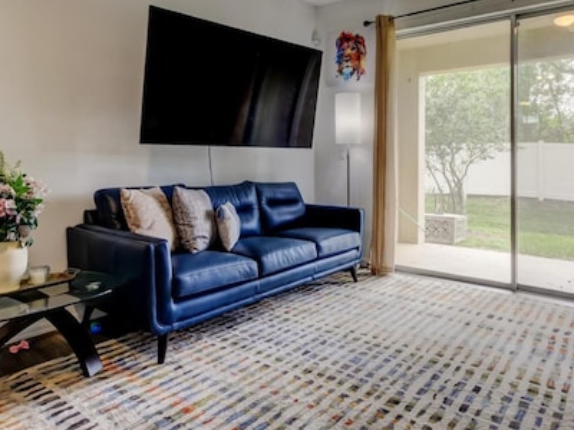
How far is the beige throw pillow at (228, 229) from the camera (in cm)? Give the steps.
Edges: (225, 202), (232, 250)
Actual size ≈ 33.1 cm
Size in the image = √((232 - 225)² + (250 - 202)²) = 49 px
Focal length ≈ 440 px
Distance = focal length × actual size / size in the image = 440 × 33.1 / 49 = 297.2 cm
